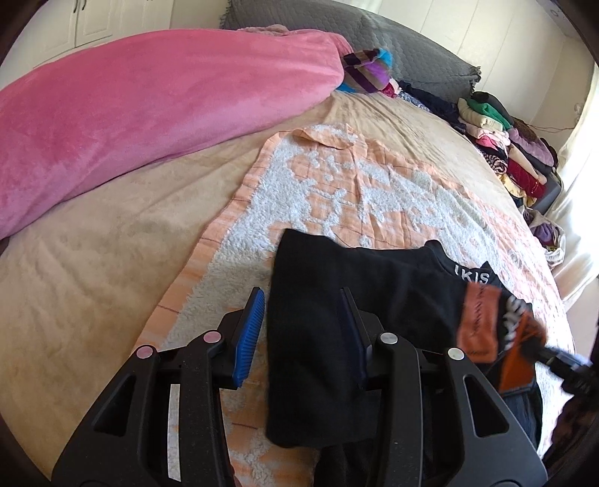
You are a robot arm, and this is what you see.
<question>What distance is the spot at (240,412) from the camera at in cm?</question>
<answer>13 centimeters</answer>
<question>is the spot at (215,343) closer than 6 centimeters to the camera</question>
<answer>Nope</answer>
<question>Straight-line distance, the spot at (314,218) to the spot at (215,343) in cm?</question>
<answer>21 centimeters</answer>
<question>Which one's further back, the spot at (112,280) or the spot at (179,141)?</question>
<answer>The spot at (179,141)</answer>
<question>Say which is more distant from the camera: the spot at (117,271) or the spot at (314,218).</question>
<answer>The spot at (314,218)</answer>
